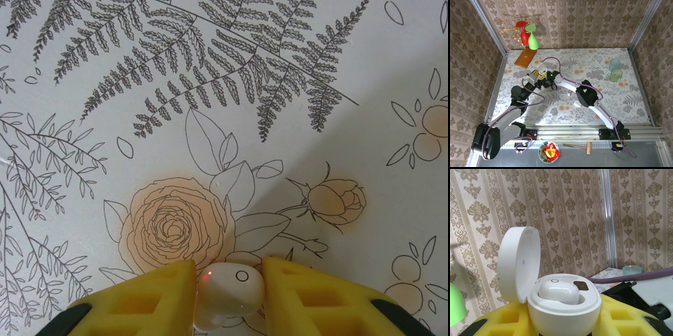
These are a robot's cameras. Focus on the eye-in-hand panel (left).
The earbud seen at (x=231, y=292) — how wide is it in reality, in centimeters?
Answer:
2.2 centimeters.
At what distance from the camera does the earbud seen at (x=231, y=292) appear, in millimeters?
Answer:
84 millimeters.
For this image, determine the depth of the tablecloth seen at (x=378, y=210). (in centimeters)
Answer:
9.3 centimeters.
